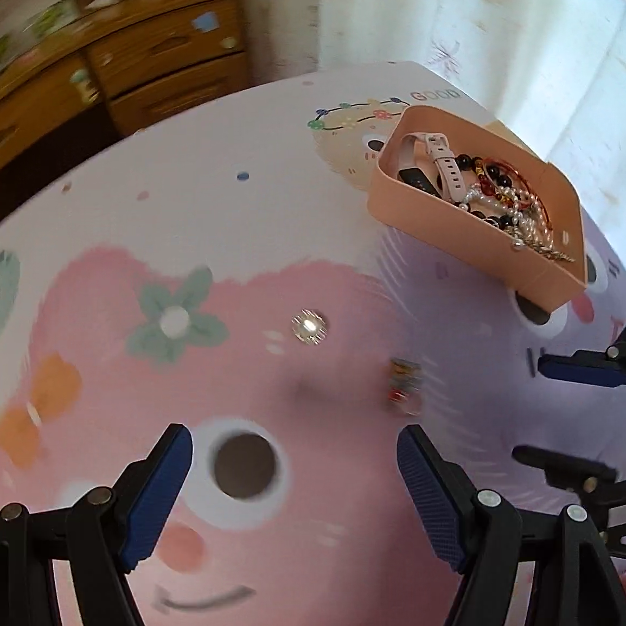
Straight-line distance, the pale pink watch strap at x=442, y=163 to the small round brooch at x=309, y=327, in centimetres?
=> about 14.9 cm
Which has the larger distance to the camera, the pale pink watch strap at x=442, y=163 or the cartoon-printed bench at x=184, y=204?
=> the cartoon-printed bench
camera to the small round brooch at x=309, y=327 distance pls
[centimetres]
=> about 21.2 cm
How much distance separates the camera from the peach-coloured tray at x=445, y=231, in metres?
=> about 0.208 m
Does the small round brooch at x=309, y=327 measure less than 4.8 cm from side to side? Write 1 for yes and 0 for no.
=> 1
